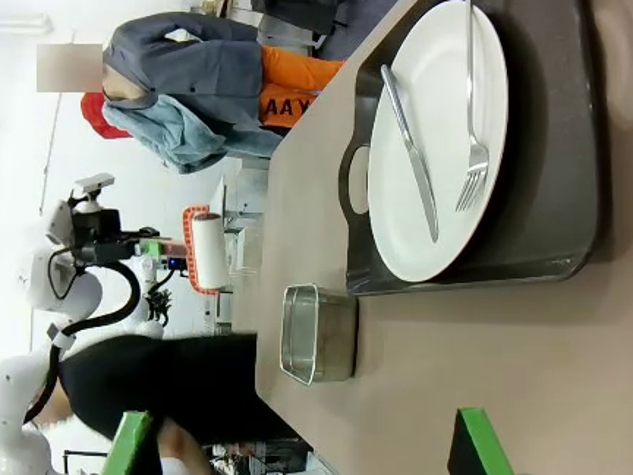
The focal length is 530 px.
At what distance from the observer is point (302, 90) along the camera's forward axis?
6.859ft

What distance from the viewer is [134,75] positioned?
189.4 cm

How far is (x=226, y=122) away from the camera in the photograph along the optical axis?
2140 mm

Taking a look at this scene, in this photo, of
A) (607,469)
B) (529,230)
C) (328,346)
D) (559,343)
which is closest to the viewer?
(607,469)

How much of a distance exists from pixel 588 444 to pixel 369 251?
35.9 centimetres

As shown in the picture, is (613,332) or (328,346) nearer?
(613,332)

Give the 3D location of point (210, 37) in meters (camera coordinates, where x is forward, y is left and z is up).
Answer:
(2.003, 0.420, 0.803)

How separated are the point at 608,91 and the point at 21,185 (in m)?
4.661

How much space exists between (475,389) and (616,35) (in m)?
0.279

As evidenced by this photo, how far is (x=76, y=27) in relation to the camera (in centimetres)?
425.9

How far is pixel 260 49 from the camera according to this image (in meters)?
2.053

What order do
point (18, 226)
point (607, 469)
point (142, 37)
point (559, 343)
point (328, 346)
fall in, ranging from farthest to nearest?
point (18, 226) → point (142, 37) → point (328, 346) → point (559, 343) → point (607, 469)

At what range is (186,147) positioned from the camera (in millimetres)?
2134

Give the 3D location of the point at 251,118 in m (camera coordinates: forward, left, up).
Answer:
(2.089, 0.259, 0.479)

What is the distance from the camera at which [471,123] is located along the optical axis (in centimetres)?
40.3

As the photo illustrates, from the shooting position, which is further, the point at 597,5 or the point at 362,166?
the point at 362,166

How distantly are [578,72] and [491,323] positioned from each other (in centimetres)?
19.5

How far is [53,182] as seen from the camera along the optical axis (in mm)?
4191

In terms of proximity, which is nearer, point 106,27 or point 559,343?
point 559,343

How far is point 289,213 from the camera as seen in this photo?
1.068 metres

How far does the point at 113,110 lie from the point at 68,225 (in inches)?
54.06

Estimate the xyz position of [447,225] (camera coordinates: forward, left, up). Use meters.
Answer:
(0.440, -0.110, 0.011)

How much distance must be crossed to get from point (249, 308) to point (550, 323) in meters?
2.190
